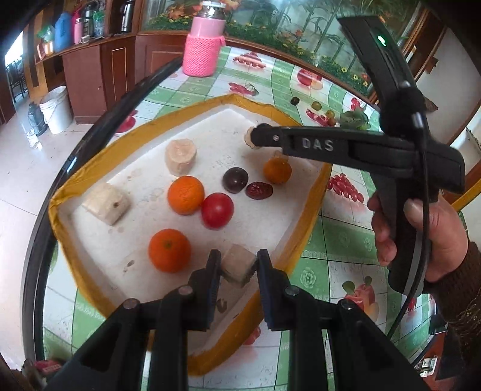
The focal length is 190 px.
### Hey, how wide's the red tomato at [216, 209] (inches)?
Approximately 1 inch

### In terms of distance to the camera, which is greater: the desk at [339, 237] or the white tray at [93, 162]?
The desk

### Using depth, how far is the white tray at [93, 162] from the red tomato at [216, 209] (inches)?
Approximately 5 inches

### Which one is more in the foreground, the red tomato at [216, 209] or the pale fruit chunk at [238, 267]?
The pale fruit chunk

